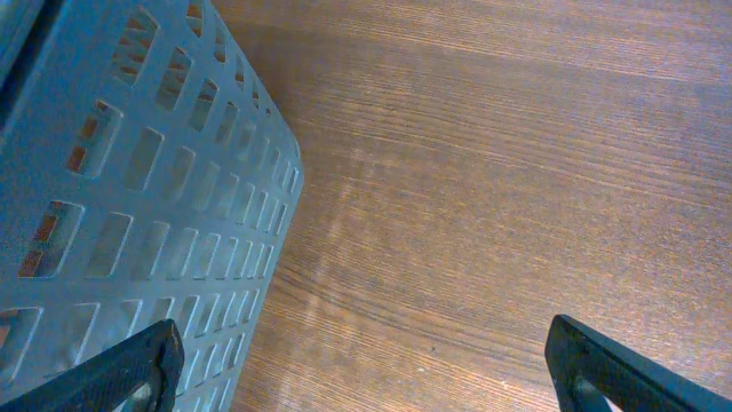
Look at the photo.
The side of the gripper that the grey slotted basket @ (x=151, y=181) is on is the left.
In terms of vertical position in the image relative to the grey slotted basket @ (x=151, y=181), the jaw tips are further down.
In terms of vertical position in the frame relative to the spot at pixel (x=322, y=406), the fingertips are further up.
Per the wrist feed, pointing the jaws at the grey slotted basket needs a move up.
